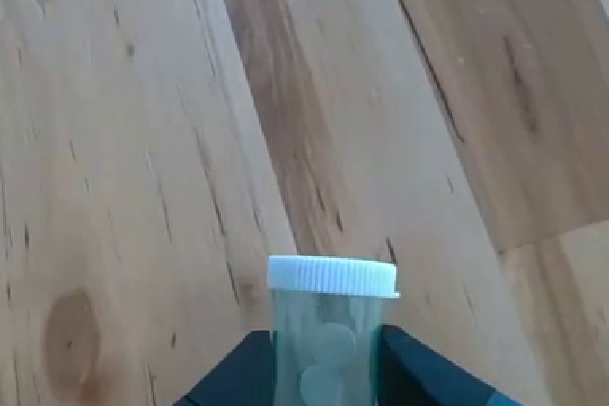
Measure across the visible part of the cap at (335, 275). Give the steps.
True size: about 2.5 cm
Endpoints: (268, 270), (397, 280)
Size in the image = sqrt((397 - 268)^2 + (280 - 270)^2) = 129 px
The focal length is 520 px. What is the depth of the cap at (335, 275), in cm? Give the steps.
Depth = focal length * true size / size in the image = 520 * 2.5 / 129 = 10.1 cm
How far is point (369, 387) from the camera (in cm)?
10.1
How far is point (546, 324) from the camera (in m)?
0.113
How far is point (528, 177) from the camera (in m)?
0.119
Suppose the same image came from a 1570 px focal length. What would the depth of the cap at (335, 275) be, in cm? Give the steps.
Depth = focal length * true size / size in the image = 1570 * 2.5 / 129 = 30.4 cm
